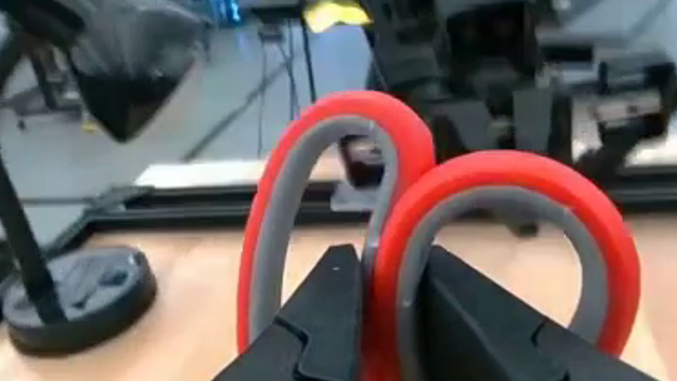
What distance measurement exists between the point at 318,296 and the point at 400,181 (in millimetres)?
26

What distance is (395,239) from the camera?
94mm

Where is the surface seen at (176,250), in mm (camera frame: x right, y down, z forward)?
(-166, 61, 607)

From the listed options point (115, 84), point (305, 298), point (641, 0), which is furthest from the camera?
point (641, 0)

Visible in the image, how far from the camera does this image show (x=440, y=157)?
0.315 m

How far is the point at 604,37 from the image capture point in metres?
0.833

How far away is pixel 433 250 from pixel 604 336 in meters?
0.030

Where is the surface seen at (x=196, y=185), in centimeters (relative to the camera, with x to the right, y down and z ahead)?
(-17.2, -0.7, 71.7)

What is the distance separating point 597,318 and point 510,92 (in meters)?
0.232

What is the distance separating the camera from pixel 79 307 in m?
0.489

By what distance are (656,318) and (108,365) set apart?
404 mm

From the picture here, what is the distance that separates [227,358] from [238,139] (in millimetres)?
3063

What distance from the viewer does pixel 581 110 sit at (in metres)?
0.317

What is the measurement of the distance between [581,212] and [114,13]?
43.0 cm

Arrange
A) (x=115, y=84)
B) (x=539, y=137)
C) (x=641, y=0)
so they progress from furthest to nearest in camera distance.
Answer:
(x=641, y=0), (x=115, y=84), (x=539, y=137)

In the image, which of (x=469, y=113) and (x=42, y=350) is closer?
(x=469, y=113)

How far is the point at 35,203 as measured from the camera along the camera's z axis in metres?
3.134

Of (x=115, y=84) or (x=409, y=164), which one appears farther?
(x=115, y=84)

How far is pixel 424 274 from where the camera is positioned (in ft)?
0.311

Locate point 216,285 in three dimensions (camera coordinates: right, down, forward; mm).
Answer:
(-110, 85, 537)

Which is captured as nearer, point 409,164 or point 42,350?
point 409,164

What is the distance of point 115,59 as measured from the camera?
44.4 cm

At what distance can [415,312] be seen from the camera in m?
0.094
